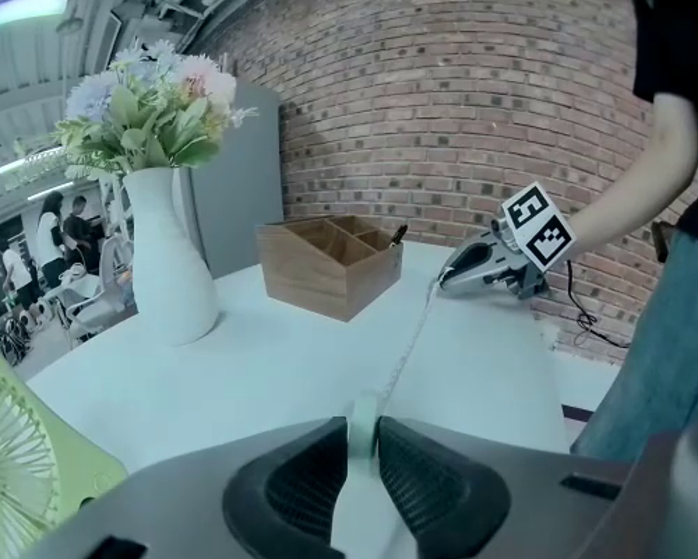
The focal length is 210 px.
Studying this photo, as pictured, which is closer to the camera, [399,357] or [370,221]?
[399,357]

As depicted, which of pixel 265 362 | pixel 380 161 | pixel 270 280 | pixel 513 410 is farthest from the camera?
pixel 380 161

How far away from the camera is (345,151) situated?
3.108ft

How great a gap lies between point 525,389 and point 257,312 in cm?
34.4

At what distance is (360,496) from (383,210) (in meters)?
0.990

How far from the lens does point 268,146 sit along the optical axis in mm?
972

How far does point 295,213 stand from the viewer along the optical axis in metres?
1.204

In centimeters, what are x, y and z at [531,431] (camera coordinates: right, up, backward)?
(14.5, -11.5, -10.6)

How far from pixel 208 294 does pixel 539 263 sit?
0.422m

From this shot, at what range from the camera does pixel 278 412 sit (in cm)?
14.3

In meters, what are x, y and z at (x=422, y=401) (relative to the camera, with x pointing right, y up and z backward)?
(0.061, -0.101, -0.150)

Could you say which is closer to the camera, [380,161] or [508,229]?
[508,229]

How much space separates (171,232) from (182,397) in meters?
0.174

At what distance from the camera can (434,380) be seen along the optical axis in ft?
0.559

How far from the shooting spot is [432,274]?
0.445 metres

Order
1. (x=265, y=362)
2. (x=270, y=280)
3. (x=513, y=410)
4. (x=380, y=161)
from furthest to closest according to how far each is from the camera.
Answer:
1. (x=380, y=161)
2. (x=270, y=280)
3. (x=265, y=362)
4. (x=513, y=410)

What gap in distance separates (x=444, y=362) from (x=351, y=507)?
0.517 ft

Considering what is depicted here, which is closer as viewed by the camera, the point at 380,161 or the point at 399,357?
the point at 399,357

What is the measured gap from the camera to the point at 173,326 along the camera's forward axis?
0.205 meters

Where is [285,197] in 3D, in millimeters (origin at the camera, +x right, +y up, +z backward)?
(-370, 483, -1205)

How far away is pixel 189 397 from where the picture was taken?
15.0cm

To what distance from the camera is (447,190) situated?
794 mm

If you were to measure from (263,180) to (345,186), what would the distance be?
406mm
